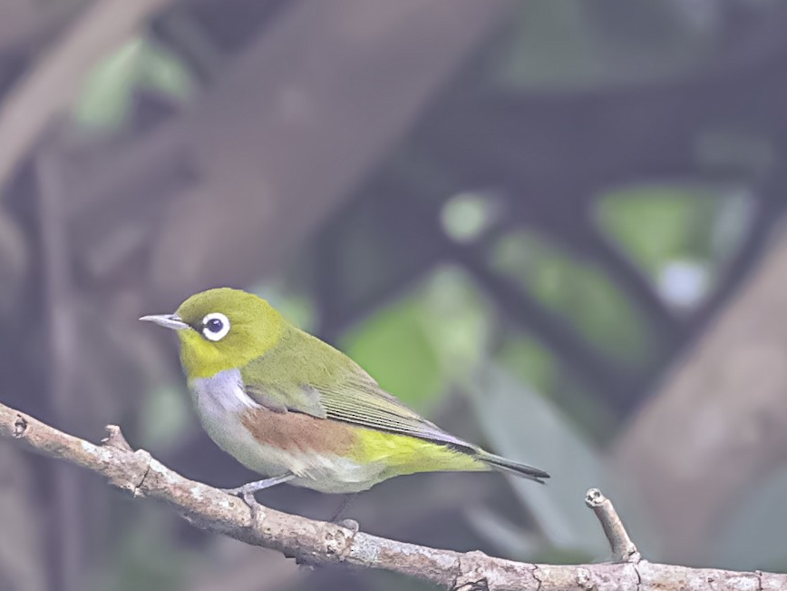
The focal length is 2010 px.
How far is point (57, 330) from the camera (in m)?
0.767
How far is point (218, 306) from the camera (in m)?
0.508
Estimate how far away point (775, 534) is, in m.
0.687
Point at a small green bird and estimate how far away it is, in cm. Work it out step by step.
Position in the image: (305, 405)
Endpoints: (141, 317), (539, 480)
Apparent size = sqrt((539 - 141)**2 + (480 - 317)**2) = 430 px
Actual size ~ 11.0 cm
Distance = focal length * actual size / apparent size = 2010 * 11.0 / 430 = 51.4 cm
